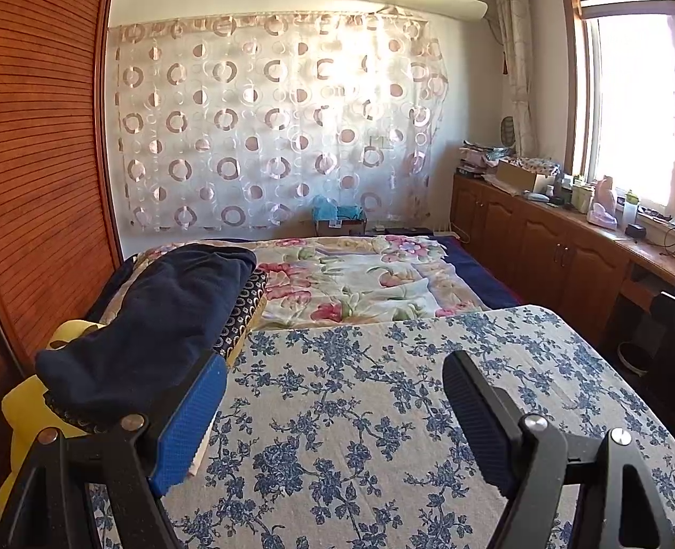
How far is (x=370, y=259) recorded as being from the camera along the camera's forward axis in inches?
51.86

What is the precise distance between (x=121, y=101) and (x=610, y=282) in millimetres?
2756

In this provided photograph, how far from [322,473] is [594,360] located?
411 millimetres

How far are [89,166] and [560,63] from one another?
2.443 meters

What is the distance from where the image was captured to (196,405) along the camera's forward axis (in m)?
0.086

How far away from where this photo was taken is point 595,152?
1.379m

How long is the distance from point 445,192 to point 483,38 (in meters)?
1.241

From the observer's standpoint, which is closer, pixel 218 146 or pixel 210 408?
pixel 210 408

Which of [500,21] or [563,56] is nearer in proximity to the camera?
[563,56]

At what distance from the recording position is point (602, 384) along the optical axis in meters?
0.325

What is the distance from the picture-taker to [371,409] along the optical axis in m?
0.322

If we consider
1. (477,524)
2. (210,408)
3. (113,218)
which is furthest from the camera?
(113,218)

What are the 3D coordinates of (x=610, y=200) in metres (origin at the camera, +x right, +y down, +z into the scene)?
(1.336, -0.359, 1.172)

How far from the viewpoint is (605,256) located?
3.497ft

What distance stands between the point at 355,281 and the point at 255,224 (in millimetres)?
1110

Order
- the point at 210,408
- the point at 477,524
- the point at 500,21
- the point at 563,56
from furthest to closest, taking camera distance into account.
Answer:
the point at 500,21 > the point at 563,56 > the point at 477,524 > the point at 210,408

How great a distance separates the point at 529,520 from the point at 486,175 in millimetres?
2129

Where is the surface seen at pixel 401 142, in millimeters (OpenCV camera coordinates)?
(415, -845, 1985)

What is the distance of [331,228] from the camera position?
6.375 ft

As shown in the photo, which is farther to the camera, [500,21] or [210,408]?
[500,21]

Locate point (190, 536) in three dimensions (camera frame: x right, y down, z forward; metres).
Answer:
(-0.118, 0.212, 0.184)

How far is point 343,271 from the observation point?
1208mm

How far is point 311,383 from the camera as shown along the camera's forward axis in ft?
1.169
